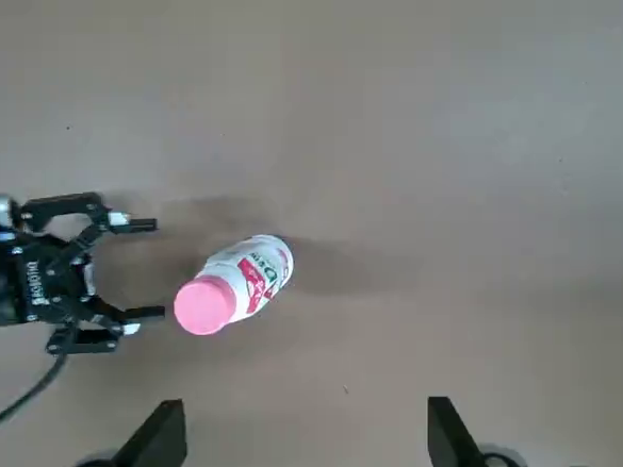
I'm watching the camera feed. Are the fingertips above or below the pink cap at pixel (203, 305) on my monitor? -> Below
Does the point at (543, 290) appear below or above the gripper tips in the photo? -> Above
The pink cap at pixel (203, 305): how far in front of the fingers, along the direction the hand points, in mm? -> 131 millimetres
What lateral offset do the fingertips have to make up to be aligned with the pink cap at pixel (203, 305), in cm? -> Left 8.1 centimetres
